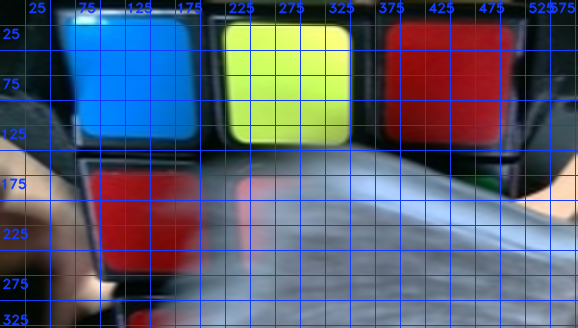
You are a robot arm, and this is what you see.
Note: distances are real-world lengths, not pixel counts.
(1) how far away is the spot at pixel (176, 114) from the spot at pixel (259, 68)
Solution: Estimated: 1.4 centimeters.
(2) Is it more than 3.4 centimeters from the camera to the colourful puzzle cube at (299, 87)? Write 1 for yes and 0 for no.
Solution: 1
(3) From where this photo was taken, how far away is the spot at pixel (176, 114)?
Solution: It's about 8.7 centimeters away.
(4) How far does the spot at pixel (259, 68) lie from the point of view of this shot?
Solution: Estimated at 8.2 centimeters.
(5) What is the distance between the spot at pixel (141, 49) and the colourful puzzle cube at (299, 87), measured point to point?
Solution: My estimate is 2.2 centimeters.
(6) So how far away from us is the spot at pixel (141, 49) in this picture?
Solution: Roughly 8.3 centimeters from the viewpoint.
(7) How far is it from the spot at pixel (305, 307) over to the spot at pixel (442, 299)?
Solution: It's about 1.9 centimeters.
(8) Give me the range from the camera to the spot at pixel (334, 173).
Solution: About 8.2 centimeters.
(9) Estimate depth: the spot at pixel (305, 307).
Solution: Maybe 8.0 centimeters.
